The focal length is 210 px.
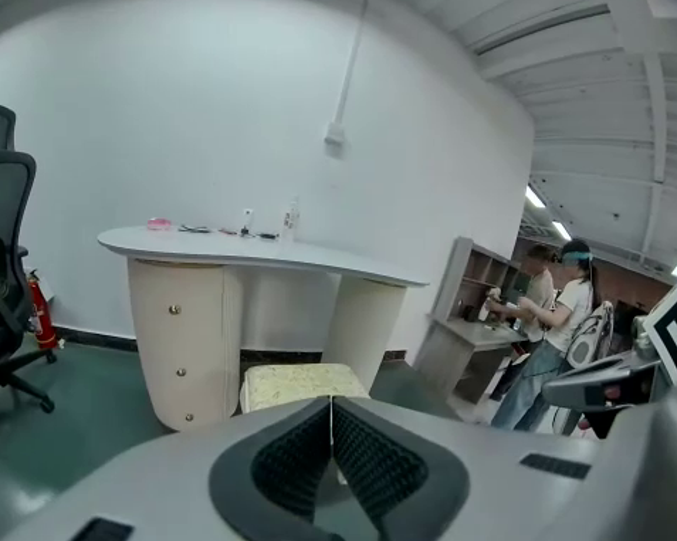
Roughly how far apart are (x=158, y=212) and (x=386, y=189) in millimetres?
1149

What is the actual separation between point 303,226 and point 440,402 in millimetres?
1368

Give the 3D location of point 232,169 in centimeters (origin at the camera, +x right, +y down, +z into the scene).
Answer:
(-46.8, -46.2, 86.2)

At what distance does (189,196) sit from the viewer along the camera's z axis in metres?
0.82

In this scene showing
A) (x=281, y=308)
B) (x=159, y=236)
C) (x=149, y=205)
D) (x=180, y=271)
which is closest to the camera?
(x=180, y=271)

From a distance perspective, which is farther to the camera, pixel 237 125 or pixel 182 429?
pixel 237 125

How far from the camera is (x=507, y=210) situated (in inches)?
63.41

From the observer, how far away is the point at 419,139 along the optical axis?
1.16 meters

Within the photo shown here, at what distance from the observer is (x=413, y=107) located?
1.09 m

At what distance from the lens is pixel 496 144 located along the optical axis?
1.39 metres

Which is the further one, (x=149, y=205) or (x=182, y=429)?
(x=149, y=205)

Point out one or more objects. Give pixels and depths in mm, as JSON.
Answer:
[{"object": "stool", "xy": [298, 385], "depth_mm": 528}]

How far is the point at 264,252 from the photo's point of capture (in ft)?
1.95

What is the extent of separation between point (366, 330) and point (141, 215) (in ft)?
3.67

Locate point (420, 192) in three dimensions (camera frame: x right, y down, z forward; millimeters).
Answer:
(499, -480, 1244)

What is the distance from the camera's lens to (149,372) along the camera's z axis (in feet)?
1.64

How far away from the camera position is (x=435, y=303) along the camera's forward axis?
1.54m

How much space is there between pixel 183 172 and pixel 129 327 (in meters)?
0.85
